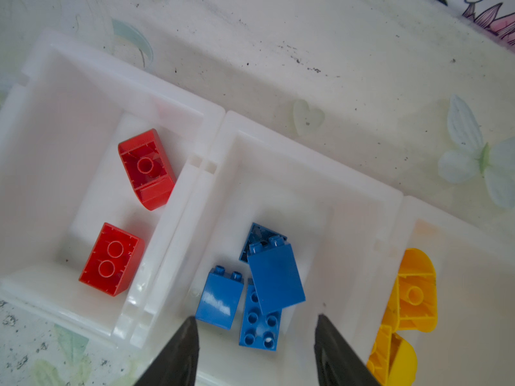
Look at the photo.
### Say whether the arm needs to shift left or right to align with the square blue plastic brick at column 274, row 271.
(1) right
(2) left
1

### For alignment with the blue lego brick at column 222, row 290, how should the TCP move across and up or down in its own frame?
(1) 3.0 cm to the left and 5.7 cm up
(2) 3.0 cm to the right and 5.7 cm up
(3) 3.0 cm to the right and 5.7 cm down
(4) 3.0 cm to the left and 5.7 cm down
4

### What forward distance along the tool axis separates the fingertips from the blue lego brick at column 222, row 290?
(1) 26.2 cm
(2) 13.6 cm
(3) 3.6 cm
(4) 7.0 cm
4

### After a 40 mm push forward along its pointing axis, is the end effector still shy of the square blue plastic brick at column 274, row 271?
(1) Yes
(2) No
1

